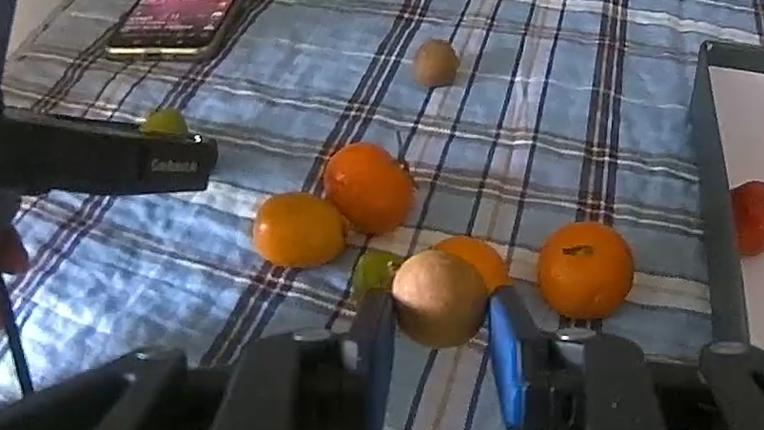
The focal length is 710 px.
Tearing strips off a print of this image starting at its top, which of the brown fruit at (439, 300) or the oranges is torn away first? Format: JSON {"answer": "the oranges"}
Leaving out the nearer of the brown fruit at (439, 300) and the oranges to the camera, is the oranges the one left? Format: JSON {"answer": "yes"}
